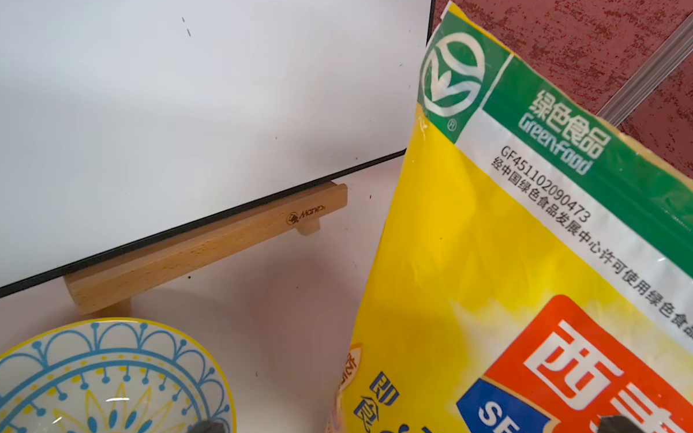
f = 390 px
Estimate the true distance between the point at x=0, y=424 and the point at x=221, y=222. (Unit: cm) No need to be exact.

Straight line: 14 cm.

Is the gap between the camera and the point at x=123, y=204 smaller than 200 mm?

no

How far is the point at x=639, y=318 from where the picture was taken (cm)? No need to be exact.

I'd estimate 12 cm.

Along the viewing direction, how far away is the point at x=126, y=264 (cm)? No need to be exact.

The camera is 25 cm from the point at x=126, y=264.

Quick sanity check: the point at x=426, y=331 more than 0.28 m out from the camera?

no

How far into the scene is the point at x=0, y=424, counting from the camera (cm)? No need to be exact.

Roughly 22 cm from the viewpoint.

